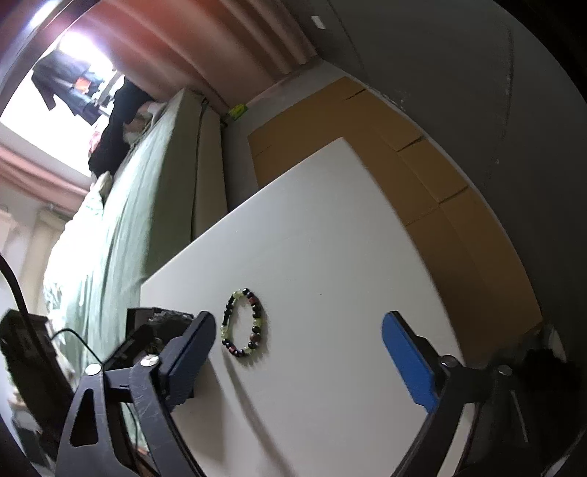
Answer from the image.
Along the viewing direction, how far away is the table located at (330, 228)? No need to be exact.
19 cm

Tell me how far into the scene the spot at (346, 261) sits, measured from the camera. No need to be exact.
18 cm

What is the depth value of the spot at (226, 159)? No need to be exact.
116 cm

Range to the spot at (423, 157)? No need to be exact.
60 cm

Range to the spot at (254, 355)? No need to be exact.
20 cm

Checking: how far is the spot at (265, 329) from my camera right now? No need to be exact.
20 cm

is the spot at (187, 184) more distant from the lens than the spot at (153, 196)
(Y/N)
Y

